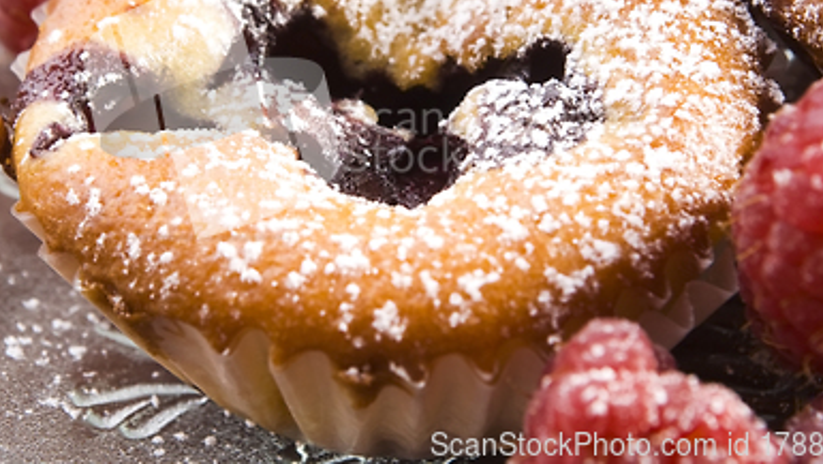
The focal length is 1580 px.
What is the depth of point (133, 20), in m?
0.137
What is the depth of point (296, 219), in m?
0.124
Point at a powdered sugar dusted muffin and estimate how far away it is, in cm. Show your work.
Position in the image: (462, 161)
Edges: (20, 180), (751, 71)
Size in pixels = sqrt((751 - 20)**2 + (180 - 71)**2) = 739 px
Actual size ~ 6.2 cm
Depth = focal length * actual size / size in pixels = 1580 * 6.2 / 739 = 13.3 cm
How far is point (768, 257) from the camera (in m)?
0.111
